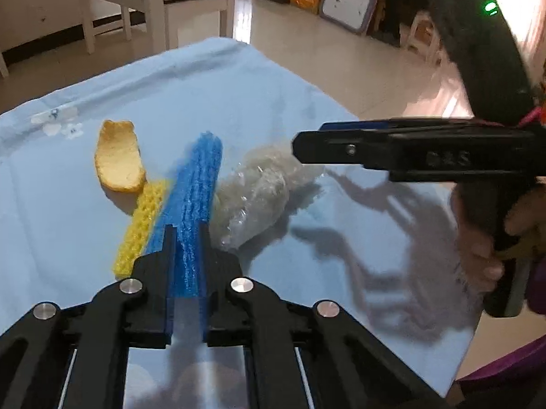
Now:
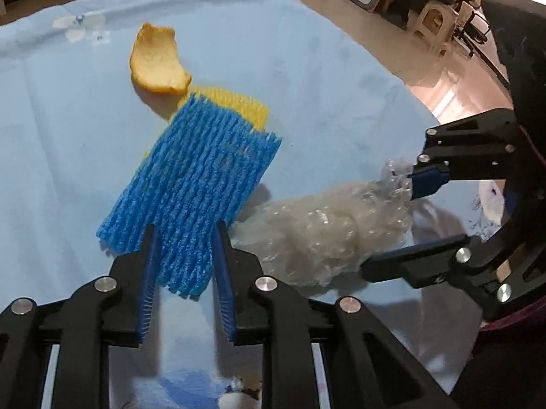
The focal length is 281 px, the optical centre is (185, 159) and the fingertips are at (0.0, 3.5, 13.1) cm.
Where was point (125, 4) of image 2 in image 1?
[96, 92]
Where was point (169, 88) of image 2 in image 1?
[125, 188]
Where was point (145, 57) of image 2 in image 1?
[108, 153]
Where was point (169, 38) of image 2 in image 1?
[129, 131]
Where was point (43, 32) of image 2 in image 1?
[23, 128]
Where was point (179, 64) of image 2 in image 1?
[138, 156]
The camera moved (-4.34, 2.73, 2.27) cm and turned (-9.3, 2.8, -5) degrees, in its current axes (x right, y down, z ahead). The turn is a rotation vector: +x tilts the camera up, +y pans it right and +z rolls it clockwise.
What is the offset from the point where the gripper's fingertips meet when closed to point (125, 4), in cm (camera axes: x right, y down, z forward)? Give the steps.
In image 1: (96, 92)
Lens distortion: large, but it has little effect on this depth
With the camera's turn undone = (96, 92) rotated by (9.3, -2.8, 5) degrees = (84, 31)
Disparity in x = 84 - 125 = -41 px
Pixels from centre = 84 - 185 = -101 px
Depth = (focal length * move right - pixels from centre * move ahead) / disparity = (281 * (-4.34) - (-101) * 2.27) / (-41) = (-1219.54 - (-229.27)) / (-41) = -990.27 / (-41) = 24.2 cm
Right of the camera ~ -5.9 cm
Down from the camera ~ -15.4 cm
Offset = (right, down, depth) - fingertips = (-5.9, -15.4, 24.2) - (0.0, 3.5, 13.1) = (-5.9, -18.9, 11.1) cm
Between the fingers? no
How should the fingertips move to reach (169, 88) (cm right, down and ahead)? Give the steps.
In image 1: (125, 188)
Lens distortion: small
With the camera's turn undone = (125, 188) rotated by (9.3, -2.8, 5) degrees = (110, 136)
Disparity in x = 110 - 169 = -59 px
Pixels from centre = 110 - 185 = -75 px
Depth = (focal length * move right - pixels from centre * move ahead) / disparity = (281 * (-4.34) - (-75) * 2.27) / (-59) = (-1219.54 - (-170.25)) / (-59) = -1049.29 / (-59) = 17.8 cm
Right of the camera = (x - centre x) * depth / focal length = (169 - 185) * 17.8 / 281 = -1.0 cm
Down from the camera = (y - centre y) * depth / focal length = (88 - 159) * 17.8 / 281 = -4.5 cm
Offset = (right, down, depth) - fingertips = (-1.0, -4.5, 17.8) - (0.0, 3.5, 13.1) = (-1.0, -8.0, 4.7) cm
Between the fingers? no
